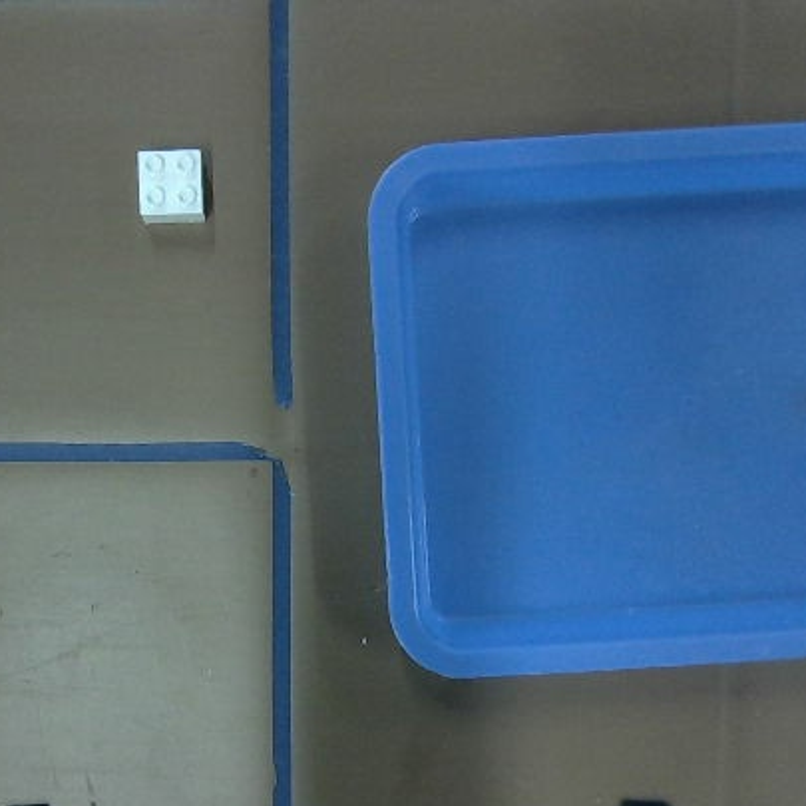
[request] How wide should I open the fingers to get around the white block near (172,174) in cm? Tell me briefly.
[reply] Close to 3.3 centimeters.
